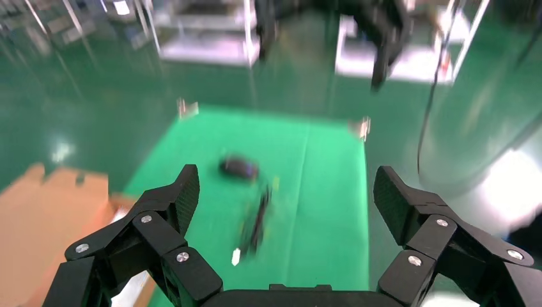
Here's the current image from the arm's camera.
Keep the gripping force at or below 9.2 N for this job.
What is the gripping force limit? The gripping force limit is 9.2 N.
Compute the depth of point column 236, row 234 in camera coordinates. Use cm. Roughly 53.8 cm
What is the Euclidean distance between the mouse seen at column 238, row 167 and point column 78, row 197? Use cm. Roughly 32.5 cm
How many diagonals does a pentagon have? Five diagonals
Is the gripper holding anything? No, there is nothing between its fingers.
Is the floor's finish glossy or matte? Glossy, with bright reflections
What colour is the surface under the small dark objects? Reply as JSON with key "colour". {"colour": "green"}
